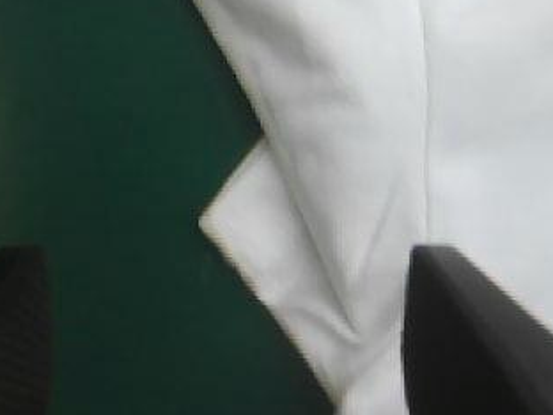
[INFO] camera range to the spot at x=303, y=373: 10.1 inches
[INFO] camera range to the spot at x=156, y=194: 9.6 inches
[INFO] camera range to the spot at x=334, y=91: 9.1 inches
[INFO] camera range to the spot at x=397, y=394: 10.0 inches
[INFO] camera range to the spot at x=32, y=399: 4.4 inches
[INFO] camera range to the spot at x=243, y=55: 9.2 inches
[INFO] real distance the spot at x=334, y=91 to the spot at x=243, y=55: 1.0 inches
[INFO] the spot at x=181, y=167 camera distance: 9.5 inches
